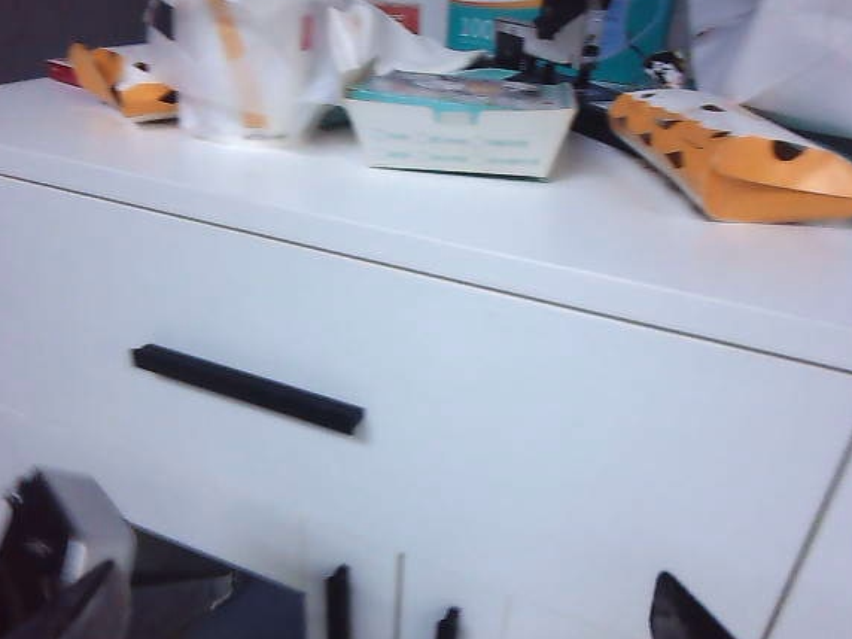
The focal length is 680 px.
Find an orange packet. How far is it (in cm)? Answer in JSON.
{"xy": [739, 158], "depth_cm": 32.3}
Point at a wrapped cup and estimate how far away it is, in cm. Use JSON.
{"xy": [249, 52], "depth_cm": 38.7}
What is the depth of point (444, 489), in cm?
37.0
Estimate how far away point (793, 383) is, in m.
0.273
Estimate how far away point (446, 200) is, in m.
0.354
